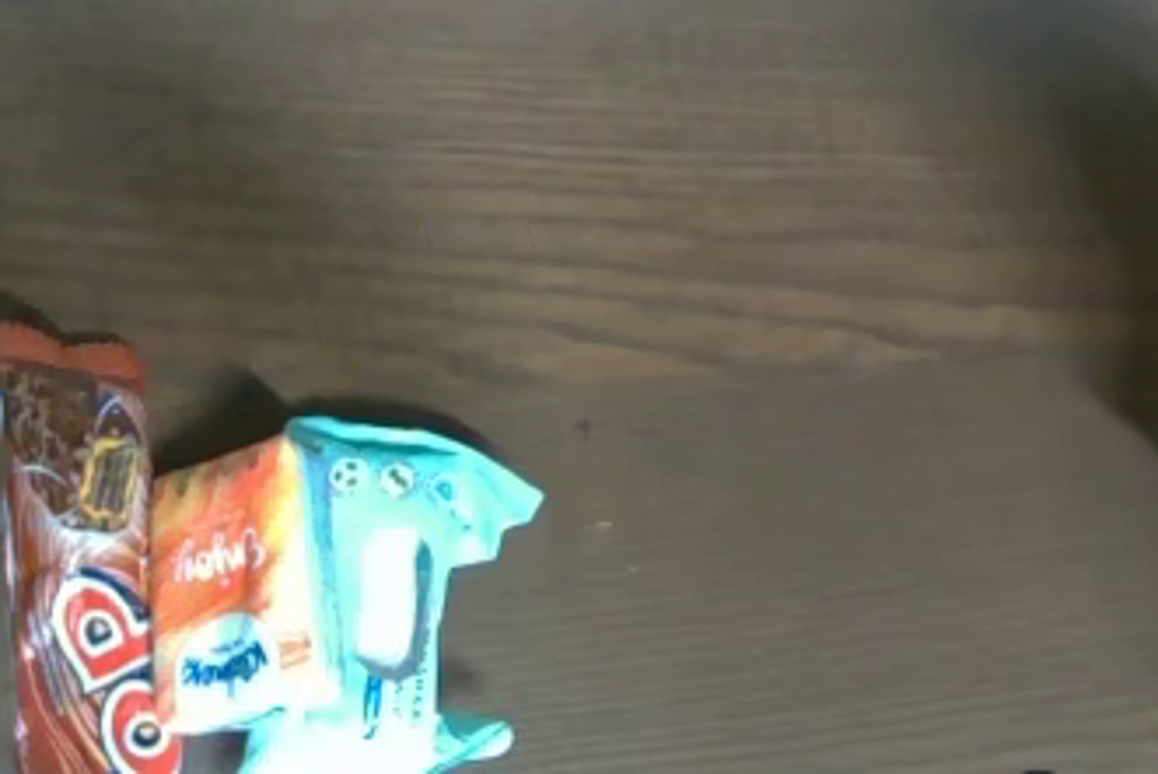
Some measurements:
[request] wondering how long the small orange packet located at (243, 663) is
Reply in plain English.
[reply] 2.9 inches.
